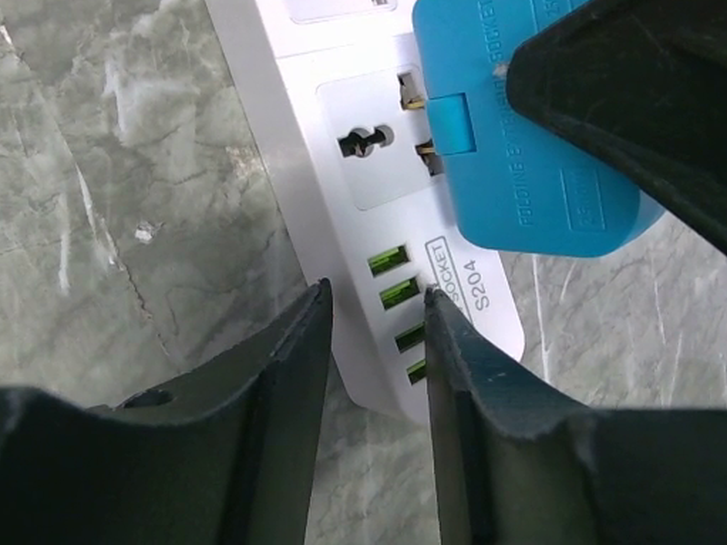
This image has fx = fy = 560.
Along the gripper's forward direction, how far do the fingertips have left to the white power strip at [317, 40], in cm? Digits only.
4.6
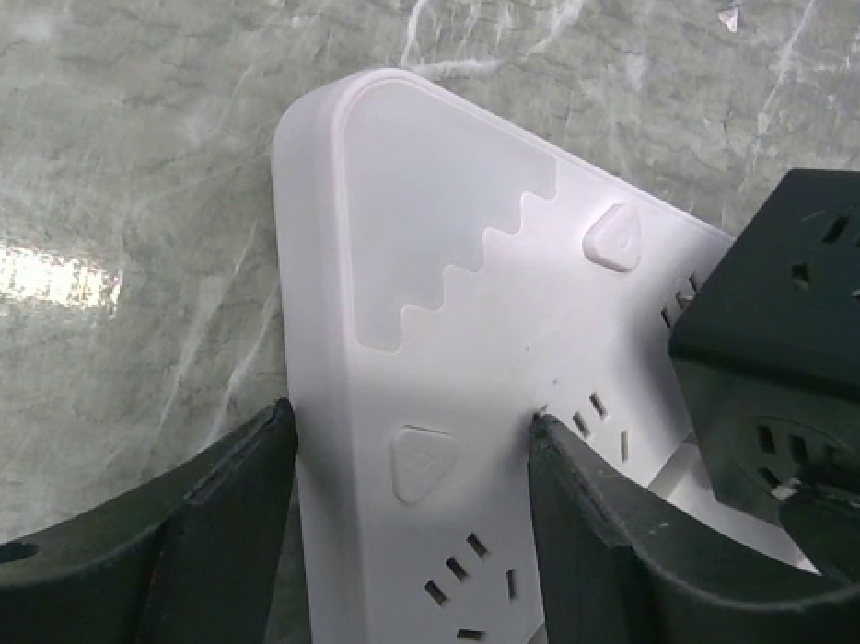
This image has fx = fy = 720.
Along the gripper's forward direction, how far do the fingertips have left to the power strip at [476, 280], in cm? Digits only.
1.8
